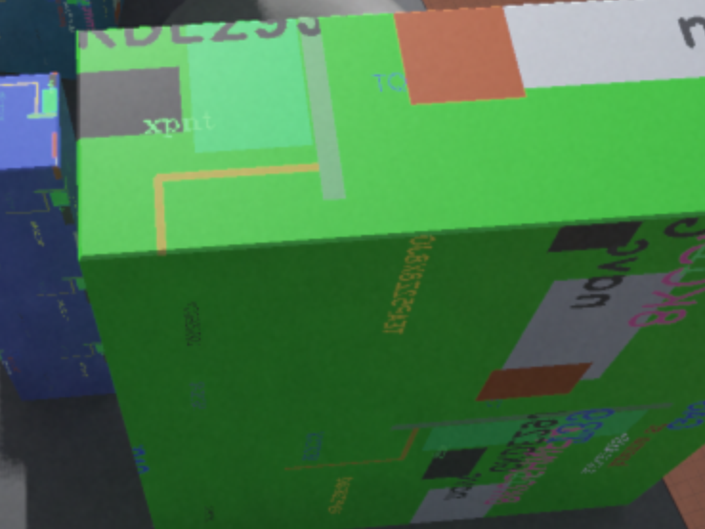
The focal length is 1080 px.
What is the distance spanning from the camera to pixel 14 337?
427 mm

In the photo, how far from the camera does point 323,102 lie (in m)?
0.245

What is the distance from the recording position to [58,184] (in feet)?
1.075

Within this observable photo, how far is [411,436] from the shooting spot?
367mm

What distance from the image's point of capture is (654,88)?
0.255m

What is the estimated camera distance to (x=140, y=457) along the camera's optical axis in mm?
353

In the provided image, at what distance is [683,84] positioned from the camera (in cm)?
25.7

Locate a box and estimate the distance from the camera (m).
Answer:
[12,222], 0.345 m

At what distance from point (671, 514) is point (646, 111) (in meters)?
0.298

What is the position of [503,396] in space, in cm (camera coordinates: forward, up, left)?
(34.0, -4.0, -4.6)

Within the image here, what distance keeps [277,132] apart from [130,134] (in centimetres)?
3.3

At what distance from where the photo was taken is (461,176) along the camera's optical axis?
0.240m

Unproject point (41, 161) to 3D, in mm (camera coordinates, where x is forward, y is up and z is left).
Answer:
(319, 31, 94)

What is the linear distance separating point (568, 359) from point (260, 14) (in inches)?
13.49
